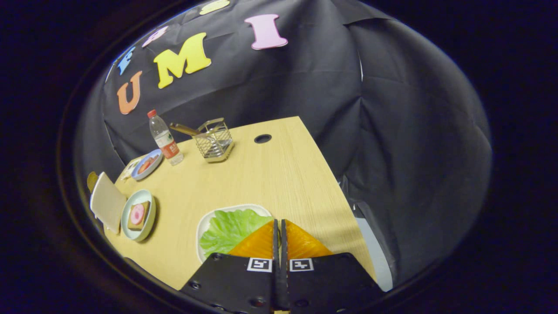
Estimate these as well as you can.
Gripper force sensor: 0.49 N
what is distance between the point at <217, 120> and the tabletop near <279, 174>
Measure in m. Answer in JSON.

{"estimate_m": 0.273}

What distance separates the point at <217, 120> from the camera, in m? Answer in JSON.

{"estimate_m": 0.379}

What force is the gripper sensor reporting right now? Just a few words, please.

0.49 N

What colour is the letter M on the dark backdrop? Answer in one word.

Yellow

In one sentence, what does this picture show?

It shows a gripper's view of a wooden table with leafy greens, a bottle, a wire basket and plates in front of a dark backdrop with colourful letters.

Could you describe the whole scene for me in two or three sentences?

A gripper reaches over a light wooden table that holds a dish of green leaves, a plastic bottle, a wire basket and some plates with items on them. Behind the table hangs dark fabric decorated with large colourful letters. The view is rounded, with black around the edges, as if through a fisheye lens.

